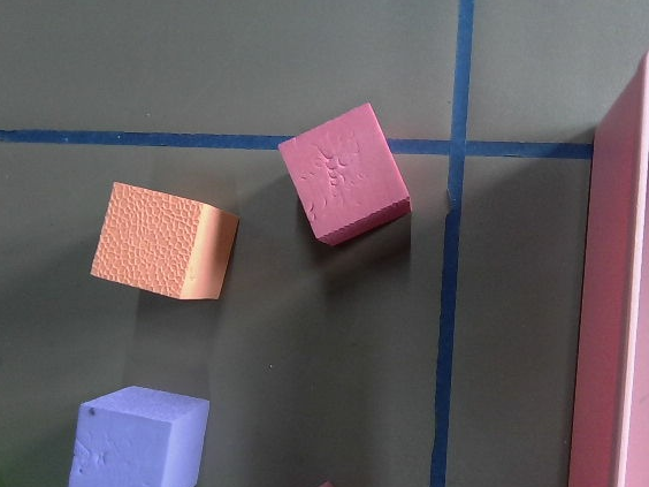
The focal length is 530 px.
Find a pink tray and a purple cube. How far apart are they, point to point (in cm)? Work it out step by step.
Pink tray: at (647, 435), depth ≈ 33.8 cm
Purple cube: at (138, 449), depth ≈ 32.1 cm
Gap across the image ≈ 31.6 cm
Depth gap = 33.8 - 32.1 = 1.7 cm
Straight-line distance = sqrt(gap across the image^2 + depth gap^2) = sqrt(31.6^2 + 1.7^2) = 31.6 cm
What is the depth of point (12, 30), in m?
0.404
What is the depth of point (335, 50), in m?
0.373
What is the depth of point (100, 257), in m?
0.324
